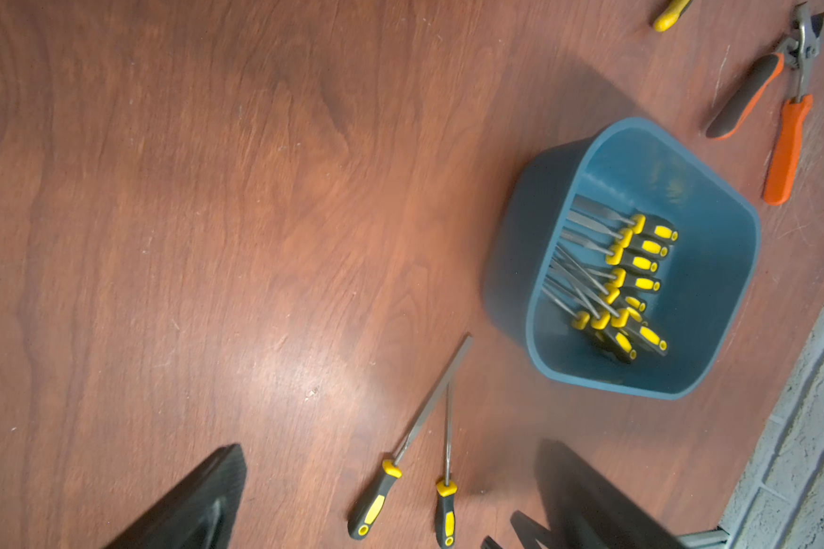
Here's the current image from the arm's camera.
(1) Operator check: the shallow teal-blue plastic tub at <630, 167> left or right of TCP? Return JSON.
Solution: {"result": "right"}
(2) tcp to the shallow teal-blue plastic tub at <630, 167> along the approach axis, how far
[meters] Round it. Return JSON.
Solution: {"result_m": 0.20}
